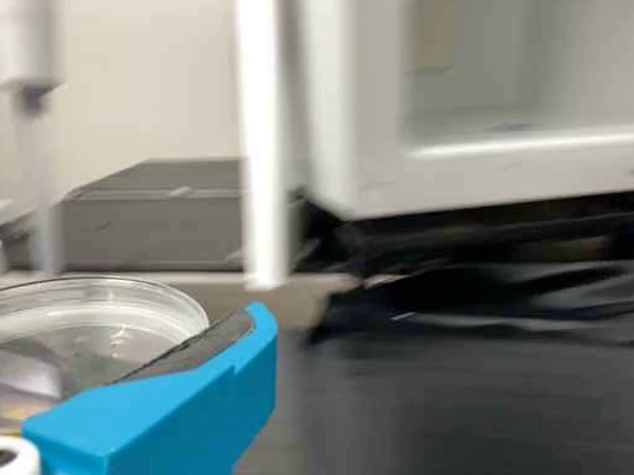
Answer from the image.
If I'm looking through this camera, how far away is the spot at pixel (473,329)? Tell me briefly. 27.4 centimetres from the camera.
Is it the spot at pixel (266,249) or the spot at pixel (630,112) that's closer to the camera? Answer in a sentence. The spot at pixel (266,249) is nearer.
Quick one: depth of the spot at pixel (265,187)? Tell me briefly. Roughly 30.4 centimetres.
